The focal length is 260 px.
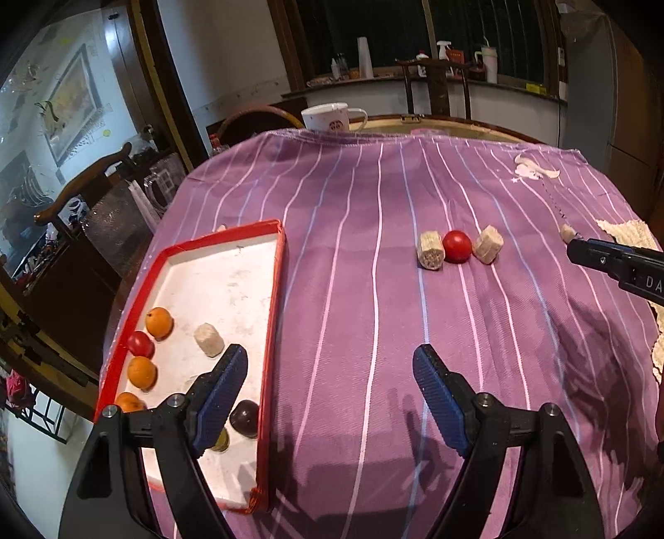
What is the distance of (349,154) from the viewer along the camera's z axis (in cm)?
47.9

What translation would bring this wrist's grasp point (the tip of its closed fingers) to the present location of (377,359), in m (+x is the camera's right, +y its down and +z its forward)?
(0.037, 0.029, 0.062)

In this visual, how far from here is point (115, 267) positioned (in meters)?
0.553

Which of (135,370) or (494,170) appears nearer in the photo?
(135,370)

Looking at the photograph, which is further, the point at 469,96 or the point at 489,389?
the point at 469,96

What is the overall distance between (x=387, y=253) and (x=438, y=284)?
65 millimetres

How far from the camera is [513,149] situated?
422mm

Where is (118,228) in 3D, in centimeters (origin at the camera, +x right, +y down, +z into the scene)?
(-61.8, -14.5, 54.0)

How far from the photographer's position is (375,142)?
49.5 centimetres

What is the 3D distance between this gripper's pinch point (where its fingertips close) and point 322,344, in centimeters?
8.2

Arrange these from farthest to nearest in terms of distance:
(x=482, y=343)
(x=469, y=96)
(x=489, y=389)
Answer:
(x=469, y=96), (x=482, y=343), (x=489, y=389)

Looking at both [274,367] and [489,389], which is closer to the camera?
[489,389]

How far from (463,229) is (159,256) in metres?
0.415

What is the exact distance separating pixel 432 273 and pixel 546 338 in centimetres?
13.3

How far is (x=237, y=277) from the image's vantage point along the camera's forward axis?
28.9 centimetres

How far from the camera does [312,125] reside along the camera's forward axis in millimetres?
471

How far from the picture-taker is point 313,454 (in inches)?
5.89

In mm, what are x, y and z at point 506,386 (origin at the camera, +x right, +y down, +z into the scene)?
(133, 82, 148)

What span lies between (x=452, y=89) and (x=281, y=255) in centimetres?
157.1

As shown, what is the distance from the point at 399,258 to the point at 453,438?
0.211 meters

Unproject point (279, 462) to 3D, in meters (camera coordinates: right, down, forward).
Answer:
(-0.037, 0.134, 0.148)

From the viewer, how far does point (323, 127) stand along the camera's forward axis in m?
0.466

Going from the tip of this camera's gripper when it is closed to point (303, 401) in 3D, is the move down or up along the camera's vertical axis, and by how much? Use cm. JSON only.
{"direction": "down", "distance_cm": 6.0}

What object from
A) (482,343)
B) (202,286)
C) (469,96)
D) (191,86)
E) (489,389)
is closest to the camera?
(489,389)

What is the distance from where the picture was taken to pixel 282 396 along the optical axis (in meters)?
0.184

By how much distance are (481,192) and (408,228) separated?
14.9 centimetres

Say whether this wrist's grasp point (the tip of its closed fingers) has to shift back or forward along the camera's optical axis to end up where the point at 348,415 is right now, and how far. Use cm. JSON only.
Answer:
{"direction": "forward", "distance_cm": 3.5}
